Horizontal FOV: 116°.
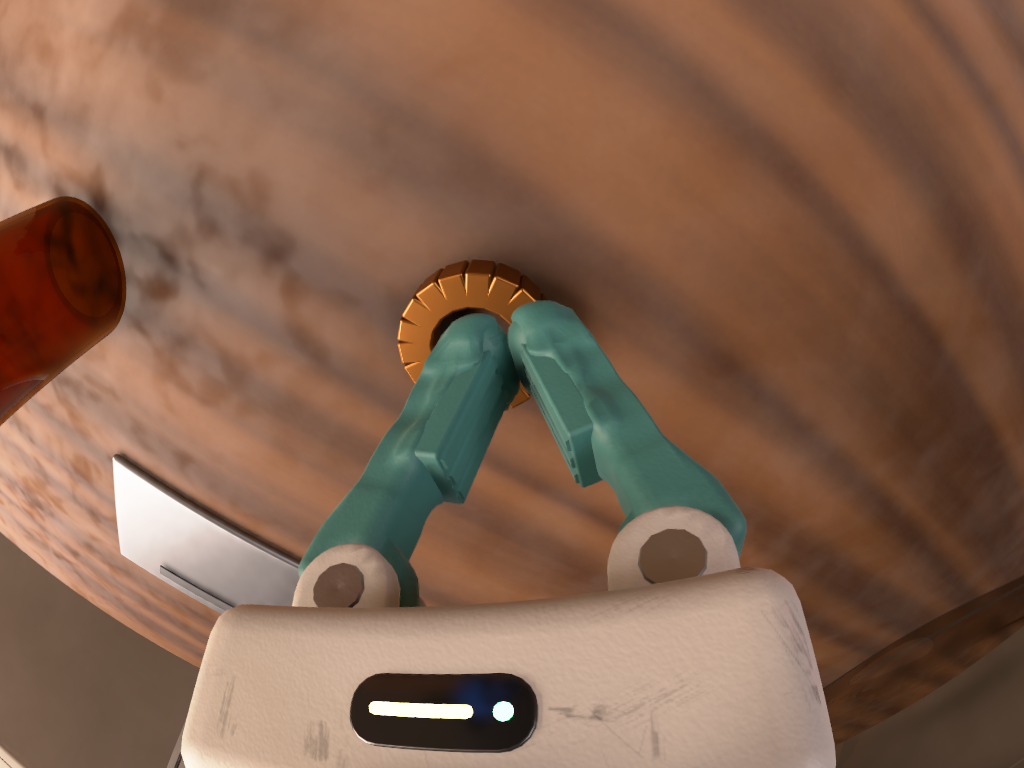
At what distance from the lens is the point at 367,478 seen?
9.1cm

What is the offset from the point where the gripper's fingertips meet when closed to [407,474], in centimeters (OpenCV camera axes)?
(-2.0, 2.7, -3.2)

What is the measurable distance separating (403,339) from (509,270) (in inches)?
1.62

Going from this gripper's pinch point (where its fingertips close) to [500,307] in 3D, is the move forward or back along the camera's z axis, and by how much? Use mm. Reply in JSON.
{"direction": "forward", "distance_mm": 32}

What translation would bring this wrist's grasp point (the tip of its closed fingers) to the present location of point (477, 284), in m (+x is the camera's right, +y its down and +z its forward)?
(-0.011, -0.020, 0.028)

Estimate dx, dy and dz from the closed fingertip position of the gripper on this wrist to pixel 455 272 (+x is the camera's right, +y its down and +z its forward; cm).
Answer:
(-1.8, -2.4, 2.9)

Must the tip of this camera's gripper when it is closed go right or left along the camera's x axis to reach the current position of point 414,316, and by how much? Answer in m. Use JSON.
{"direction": "left", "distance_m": 0.032}

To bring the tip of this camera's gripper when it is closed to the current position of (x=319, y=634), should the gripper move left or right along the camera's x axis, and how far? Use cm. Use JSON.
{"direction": "left", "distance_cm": 2.3}

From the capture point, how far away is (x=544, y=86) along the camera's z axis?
13.0 cm

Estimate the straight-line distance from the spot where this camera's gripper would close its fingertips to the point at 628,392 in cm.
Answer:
4.0

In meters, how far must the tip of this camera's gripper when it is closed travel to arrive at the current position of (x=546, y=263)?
0.049

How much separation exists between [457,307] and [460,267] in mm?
13

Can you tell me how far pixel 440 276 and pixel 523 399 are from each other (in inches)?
1.98

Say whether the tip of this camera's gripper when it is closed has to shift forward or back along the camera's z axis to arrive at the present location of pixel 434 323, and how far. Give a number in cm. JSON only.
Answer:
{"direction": "forward", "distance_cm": 3.6}

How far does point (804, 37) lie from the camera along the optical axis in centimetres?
11.2

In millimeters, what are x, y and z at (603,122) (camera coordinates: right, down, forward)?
(27, -78, 135)

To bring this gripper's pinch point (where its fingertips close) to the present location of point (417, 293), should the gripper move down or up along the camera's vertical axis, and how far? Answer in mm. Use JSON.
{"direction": "up", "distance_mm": 18}

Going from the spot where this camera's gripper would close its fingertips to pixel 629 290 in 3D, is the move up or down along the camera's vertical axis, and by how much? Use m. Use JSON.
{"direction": "up", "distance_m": 0.021}

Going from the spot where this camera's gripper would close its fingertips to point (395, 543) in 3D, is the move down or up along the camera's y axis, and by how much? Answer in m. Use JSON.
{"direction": "down", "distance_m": 0.038}

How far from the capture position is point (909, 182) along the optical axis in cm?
13.0
